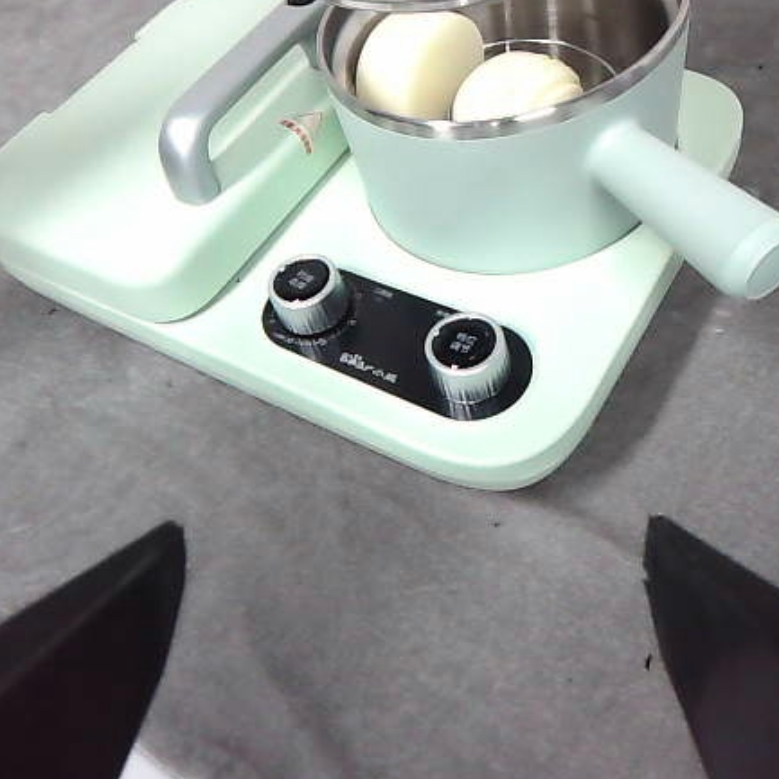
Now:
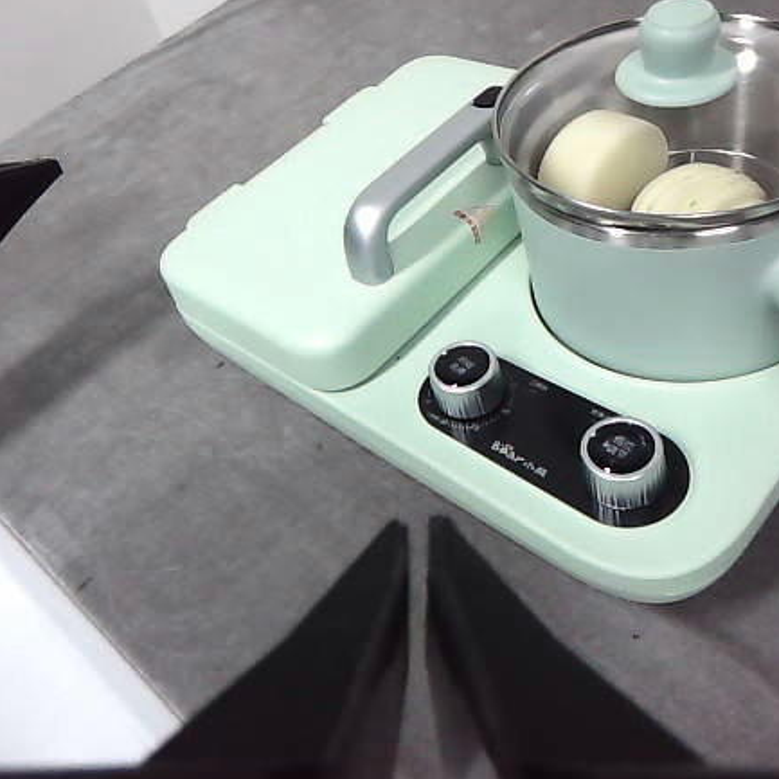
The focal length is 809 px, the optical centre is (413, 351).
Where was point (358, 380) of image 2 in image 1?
[197, 307]
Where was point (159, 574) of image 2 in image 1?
[7, 536]
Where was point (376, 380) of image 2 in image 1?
[217, 305]
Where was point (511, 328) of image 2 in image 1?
[351, 238]
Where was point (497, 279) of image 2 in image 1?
[335, 189]
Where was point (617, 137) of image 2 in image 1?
[431, 35]
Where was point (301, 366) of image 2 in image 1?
[132, 299]
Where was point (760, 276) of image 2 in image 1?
[583, 157]
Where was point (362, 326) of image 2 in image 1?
[193, 250]
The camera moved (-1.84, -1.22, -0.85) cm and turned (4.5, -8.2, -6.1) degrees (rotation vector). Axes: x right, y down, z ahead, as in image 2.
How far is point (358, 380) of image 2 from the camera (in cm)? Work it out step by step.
Same point in image 1: (197, 307)
Lens distortion: small
Corrected for the turn = (197, 307) rotated by (-4.5, 8.2, 6.1) degrees = (320, 355)
Shift in x = 320 - 358 = -38 px
Pixels from centre = 320 - 413 = -93 px
Depth = (focal length * move right - pixels from centre * move ahead) / shift = (809 * (-1.84) - (-93) * (-0.85)) / (-38) = (-1488.56 - 79.05) / (-38) = -1567.61 / (-38) = 41.3 cm
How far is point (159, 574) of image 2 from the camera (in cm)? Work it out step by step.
Same point in image 1: (7, 536)
Lens distortion: small
Corrected for the turn = (7, 536) rotated by (-4.5, 8.2, 6.1) degrees = (118, 554)
Shift in x = 118 - 159 = -41 px
Pixels from centre = 118 - 413 = -295 px
Depth = (focal length * move right - pixels from centre * move ahead) / shift = (809 * (-1.84) - (-295) * (-0.85)) / (-41) = (-1488.56 - 250.75) / (-41) = -1739.31 / (-41) = 42.4 cm
